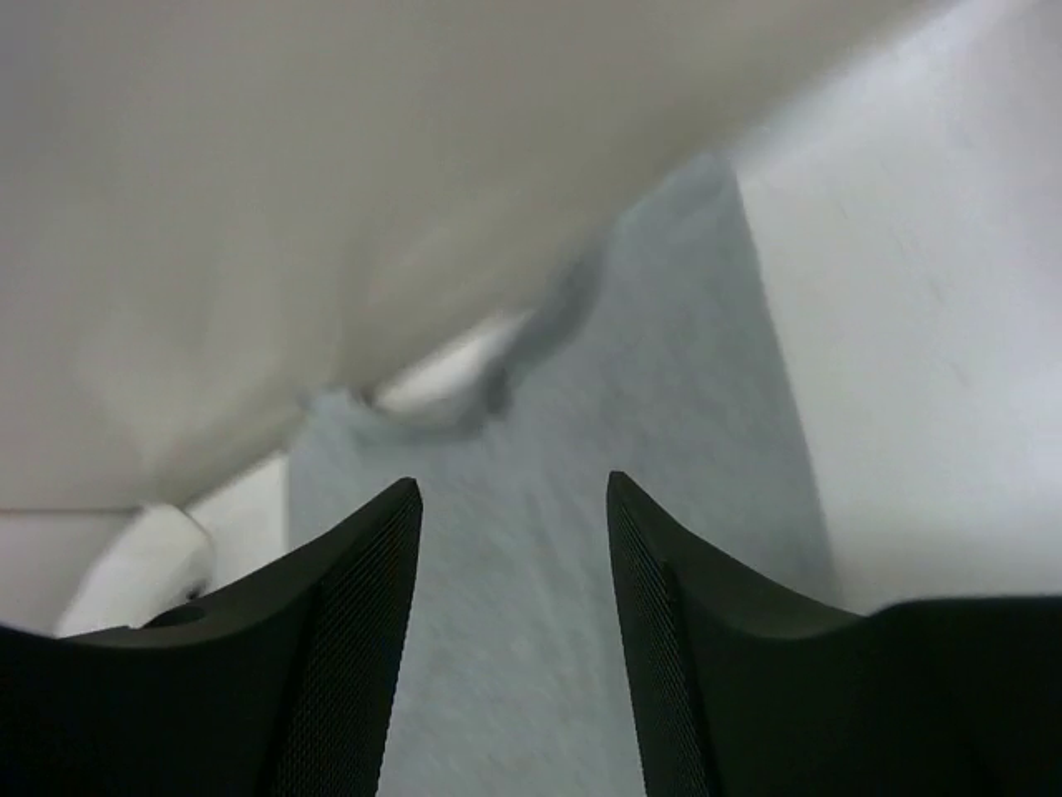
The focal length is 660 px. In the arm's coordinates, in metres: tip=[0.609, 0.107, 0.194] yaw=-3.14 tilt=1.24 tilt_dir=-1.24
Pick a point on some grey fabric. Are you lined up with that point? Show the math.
Grey fabric: pixel (666, 391)
Going straight down, the gripper lands at: (788, 516)
Offset right in the image ≈ -0.049 m
Offset up in the image ≈ 0.060 m
Image right, in the arm's axes = (cos(yaw), sin(yaw)) = (cos(-3.14), sin(-3.14)) = (-1.000, -0.002)
Image up, in the arm's axes = (-sin(yaw), cos(yaw)) = (0.002, -1.000)
Move = offset right · image right + offset up · image up = -0.049 · (-1.000, -0.002) + 0.060 · (0.002, -1.000) = (0.049, -0.060) m
New position = tip + move = (0.609, 0.107) + (0.049, -0.060) = (0.658, 0.047) m
Length of the move = √(0.049² + (-0.060)²) = 0.077 m
Lined up (within 0.02 m)? 0.077 ≥ 0.02, so no
